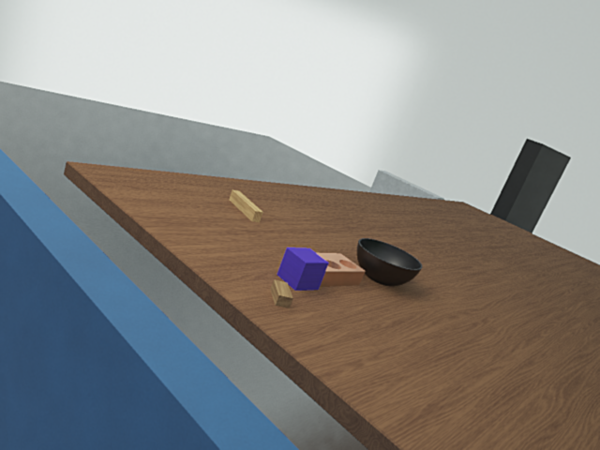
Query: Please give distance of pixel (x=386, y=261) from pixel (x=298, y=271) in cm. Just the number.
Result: 29
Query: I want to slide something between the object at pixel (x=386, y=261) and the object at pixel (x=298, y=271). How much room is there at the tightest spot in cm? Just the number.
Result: 13
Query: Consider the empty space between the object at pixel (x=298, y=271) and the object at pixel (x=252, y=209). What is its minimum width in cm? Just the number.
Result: 22
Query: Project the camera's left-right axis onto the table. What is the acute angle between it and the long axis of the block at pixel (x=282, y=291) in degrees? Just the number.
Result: 78
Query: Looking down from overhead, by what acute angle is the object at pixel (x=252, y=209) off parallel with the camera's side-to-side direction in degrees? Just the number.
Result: 58
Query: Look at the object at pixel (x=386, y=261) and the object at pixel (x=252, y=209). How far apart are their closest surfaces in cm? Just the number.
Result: 21
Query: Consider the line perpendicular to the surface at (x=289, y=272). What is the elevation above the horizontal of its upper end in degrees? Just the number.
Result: 0
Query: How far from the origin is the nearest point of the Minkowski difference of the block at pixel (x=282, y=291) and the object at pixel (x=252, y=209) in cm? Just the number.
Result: 30
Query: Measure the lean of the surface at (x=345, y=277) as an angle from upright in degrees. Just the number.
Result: 0
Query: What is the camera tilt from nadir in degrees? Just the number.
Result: 74
